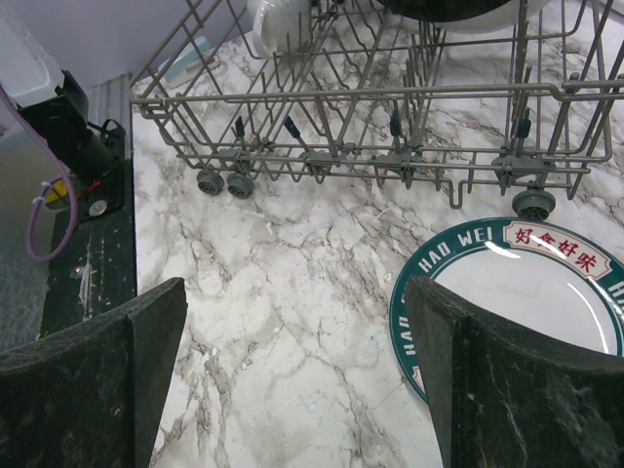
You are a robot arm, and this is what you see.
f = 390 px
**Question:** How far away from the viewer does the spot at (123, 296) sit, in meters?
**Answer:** 0.459 meters

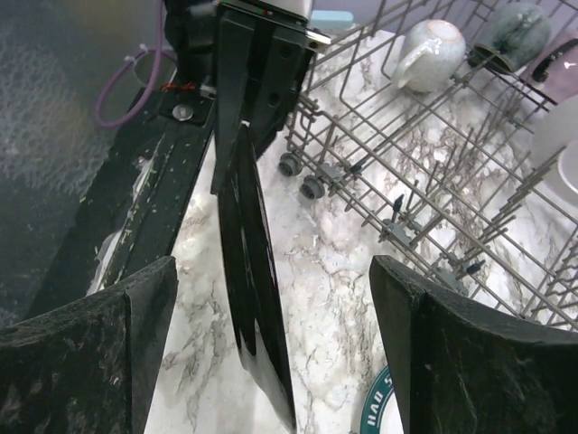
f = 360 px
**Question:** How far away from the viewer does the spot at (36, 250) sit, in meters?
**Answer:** 0.417 meters

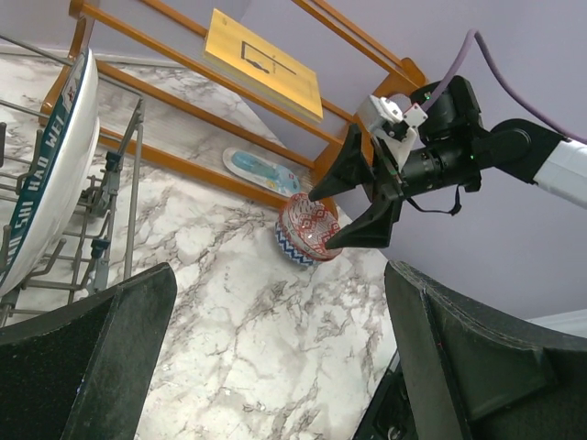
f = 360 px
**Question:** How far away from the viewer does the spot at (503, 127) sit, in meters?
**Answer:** 0.392 meters

